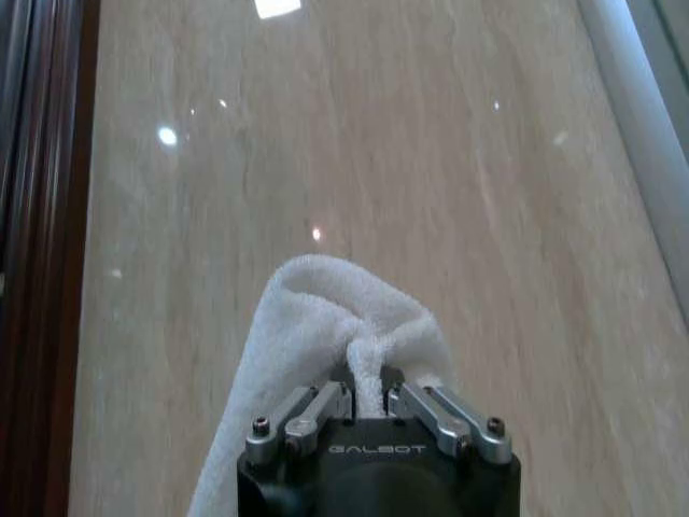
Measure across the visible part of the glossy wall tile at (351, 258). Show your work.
Real size ≈ 50.4 cm
Edges: (86, 258), (661, 258)
Size in the image = 661 - 86 = 575 px
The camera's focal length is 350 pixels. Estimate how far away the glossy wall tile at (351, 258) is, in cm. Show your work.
Distance from the camera = focal length · real size / size in the image = 350 · 50.4 / 575 = 30.7 cm
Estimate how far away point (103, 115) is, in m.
0.35
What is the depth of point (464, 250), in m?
0.30
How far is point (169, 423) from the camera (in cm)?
27.7
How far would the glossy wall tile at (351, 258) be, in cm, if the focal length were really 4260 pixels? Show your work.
Distance from the camera = focal length · real size / size in the image = 4260 · 50.4 / 575 = 373.4 cm
